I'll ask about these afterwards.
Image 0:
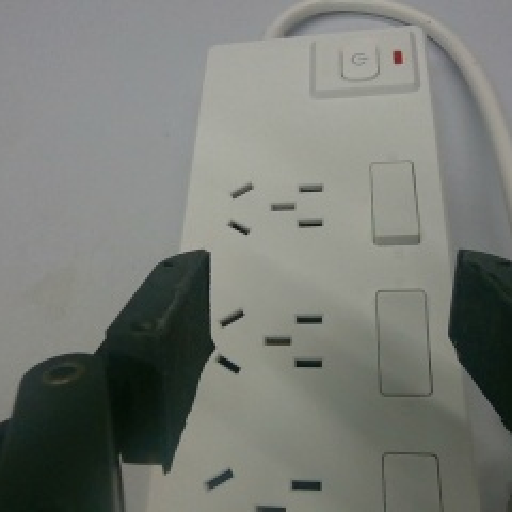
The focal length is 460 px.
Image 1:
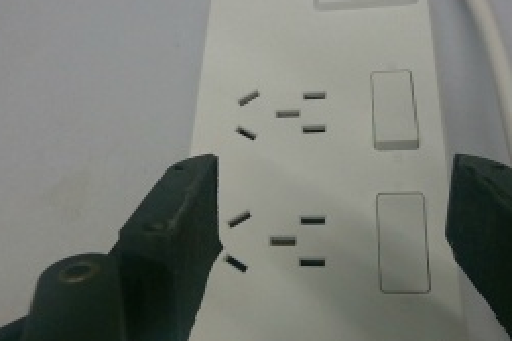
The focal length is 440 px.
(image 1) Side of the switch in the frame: right.
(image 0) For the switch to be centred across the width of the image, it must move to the left.
